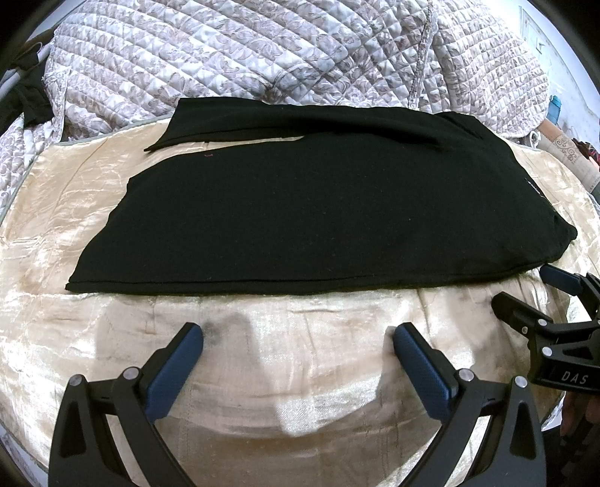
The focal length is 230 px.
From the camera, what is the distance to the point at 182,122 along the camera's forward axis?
10.52 inches

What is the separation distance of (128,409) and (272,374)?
0.208ft

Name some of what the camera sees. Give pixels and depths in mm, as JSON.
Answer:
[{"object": "quilted floral bedspread", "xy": [263, 63], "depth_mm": 281}, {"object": "cream satin sheet", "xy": [285, 360], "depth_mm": 96}]

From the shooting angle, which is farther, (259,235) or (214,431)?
(259,235)

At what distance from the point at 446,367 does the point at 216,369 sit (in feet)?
0.32

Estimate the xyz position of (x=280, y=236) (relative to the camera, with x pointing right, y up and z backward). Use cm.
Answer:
(-0.9, 1.2, -13.5)

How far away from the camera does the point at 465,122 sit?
0.987 feet

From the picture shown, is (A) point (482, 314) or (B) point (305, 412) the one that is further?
(A) point (482, 314)

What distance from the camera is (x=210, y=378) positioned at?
3.54 inches

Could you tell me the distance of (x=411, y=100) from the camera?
363mm

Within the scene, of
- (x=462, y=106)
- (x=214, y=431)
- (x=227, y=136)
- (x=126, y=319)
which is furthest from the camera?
(x=462, y=106)

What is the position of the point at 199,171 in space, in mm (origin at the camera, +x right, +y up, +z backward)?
(-86, 77, -182)

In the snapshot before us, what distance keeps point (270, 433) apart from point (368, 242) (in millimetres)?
113

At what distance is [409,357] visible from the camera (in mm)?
85

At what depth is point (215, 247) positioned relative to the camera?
131 millimetres

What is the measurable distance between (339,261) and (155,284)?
10.8 centimetres

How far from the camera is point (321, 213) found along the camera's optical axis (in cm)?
14.6

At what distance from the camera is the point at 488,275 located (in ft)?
0.40
